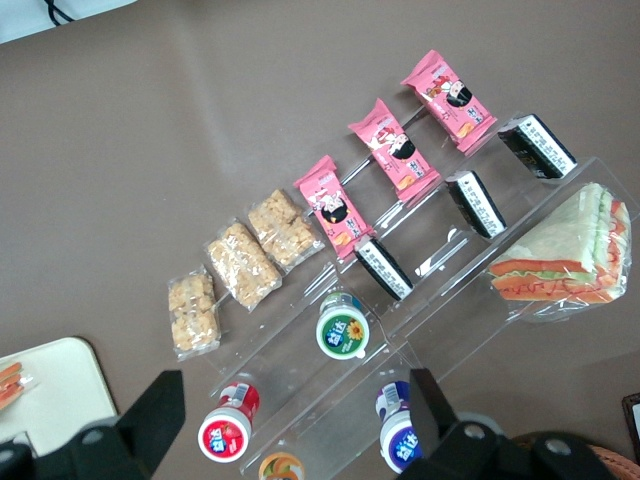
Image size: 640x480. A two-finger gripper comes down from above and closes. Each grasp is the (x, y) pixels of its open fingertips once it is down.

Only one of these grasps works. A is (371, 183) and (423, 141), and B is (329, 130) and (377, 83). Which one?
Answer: A

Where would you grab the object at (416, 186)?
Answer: [[371, 172], [412, 138]]

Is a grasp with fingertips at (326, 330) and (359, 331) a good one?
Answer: No

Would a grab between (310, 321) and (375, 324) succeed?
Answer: Yes

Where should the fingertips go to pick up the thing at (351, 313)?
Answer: [[309, 325], [376, 324]]

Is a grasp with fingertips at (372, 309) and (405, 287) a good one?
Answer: No

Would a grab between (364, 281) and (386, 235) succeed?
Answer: Yes

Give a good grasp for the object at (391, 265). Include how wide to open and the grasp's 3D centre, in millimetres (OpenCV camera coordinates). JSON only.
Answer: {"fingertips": [[364, 280], [398, 250]], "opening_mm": 52, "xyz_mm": [66, 29, 448]}

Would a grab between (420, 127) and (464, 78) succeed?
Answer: Yes

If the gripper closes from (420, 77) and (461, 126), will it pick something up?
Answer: No

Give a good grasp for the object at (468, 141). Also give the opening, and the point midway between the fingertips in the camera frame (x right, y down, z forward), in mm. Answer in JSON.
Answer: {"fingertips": [[418, 123], [472, 88]], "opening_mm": 81, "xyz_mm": [157, -176, 501]}

